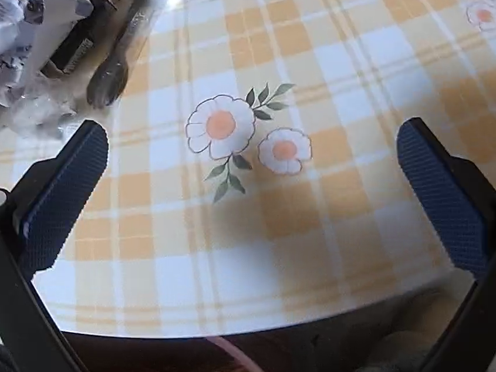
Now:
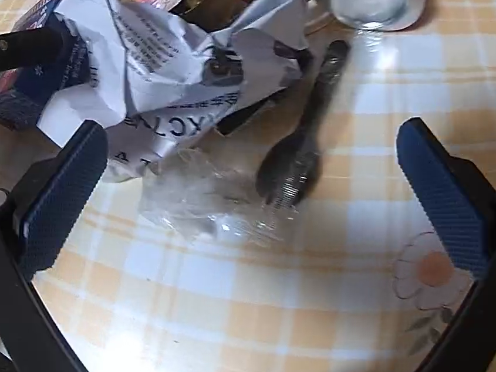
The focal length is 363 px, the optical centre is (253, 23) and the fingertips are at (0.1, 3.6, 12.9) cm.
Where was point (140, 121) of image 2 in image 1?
[3, 63]
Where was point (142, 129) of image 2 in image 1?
[5, 69]
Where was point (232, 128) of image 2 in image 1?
[65, 63]
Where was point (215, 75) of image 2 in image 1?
[31, 13]
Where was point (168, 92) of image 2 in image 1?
[9, 32]
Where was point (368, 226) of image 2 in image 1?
[163, 104]
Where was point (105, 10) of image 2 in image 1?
out of view
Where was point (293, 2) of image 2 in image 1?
out of view
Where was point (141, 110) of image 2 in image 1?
out of view
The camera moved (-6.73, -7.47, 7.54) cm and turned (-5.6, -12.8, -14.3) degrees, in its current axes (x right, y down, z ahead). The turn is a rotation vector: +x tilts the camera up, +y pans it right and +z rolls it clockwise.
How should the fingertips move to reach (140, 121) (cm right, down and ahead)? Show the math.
In image 1: (3, 63)
Lens distortion: too large to triangulate
Depth ~ 14.8 cm
Right of the camera ~ -4.9 cm
Down from the camera ~ 4.2 cm
From the fingertips = (right, down, depth) - fingertips = (-4.9, 4.2, 14.8) - (0.1, 3.6, 12.9) = (-5.0, 0.6, 1.9) cm
Would the fingertips close on that exact spot? no
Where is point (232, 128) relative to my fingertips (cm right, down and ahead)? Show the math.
In image 1: (65, 63)
Lens distortion: significant, but it mostly cancels in the depth
Without the rotation = (65, 63) rotated by (5.6, 12.8, 14.3) degrees = (159, -8)
Parallax in y = -8 - 128 = -136 px
Pixels from centre = -8 - 23 = -31 px
Depth = (focal length * move down - pixels from centre * move ahead) / parallax = (363 * (-7.47) - (-31) * 7.54) / (-136) = (-2711.61 - (-233.74)) / (-136) = -2477.87 / (-136) = 18.2 cm
Right of the camera = (x - centre x) * depth / focal length = (232 - 253) * 18.2 / 363 = -1.1 cm
Down from the camera = (y - centre y) * depth / focal length = (128 - 23) * 18.2 / 363 = 5.3 cm
From the fingertips = (right, down, depth) - fingertips = (-1.1, 5.3, 18.2) - (0.1, 3.6, 12.9) = (-1.2, 1.7, 5.3) cm
Would the fingertips close on that exact spot? no
